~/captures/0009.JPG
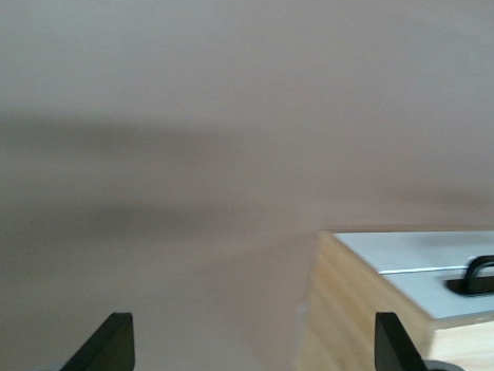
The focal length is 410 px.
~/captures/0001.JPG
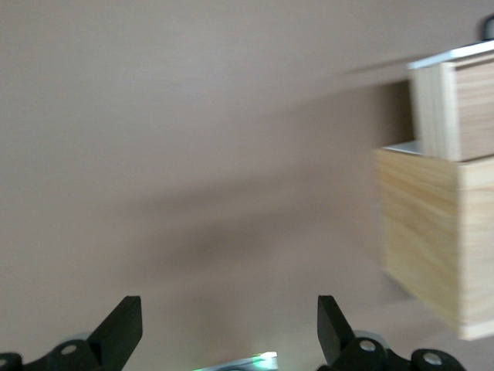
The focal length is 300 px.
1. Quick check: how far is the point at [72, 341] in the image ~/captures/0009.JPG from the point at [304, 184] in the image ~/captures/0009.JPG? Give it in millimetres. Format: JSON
{"answer_mm": 300}
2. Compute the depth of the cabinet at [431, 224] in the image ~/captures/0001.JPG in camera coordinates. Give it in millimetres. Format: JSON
{"answer_mm": 441}
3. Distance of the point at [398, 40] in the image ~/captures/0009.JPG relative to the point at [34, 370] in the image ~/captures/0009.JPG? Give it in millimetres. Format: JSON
{"answer_mm": 533}
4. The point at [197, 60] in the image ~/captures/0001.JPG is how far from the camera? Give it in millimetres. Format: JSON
{"answer_mm": 477}
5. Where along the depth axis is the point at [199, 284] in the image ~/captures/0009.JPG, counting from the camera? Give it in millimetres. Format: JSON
{"answer_mm": 478}
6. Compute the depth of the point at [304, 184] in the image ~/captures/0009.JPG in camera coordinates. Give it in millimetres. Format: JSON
{"answer_mm": 481}
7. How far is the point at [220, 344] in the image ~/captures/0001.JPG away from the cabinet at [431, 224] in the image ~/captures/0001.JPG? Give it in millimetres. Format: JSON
{"answer_mm": 459}
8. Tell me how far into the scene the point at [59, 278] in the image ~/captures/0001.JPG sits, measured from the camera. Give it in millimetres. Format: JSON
{"answer_mm": 536}
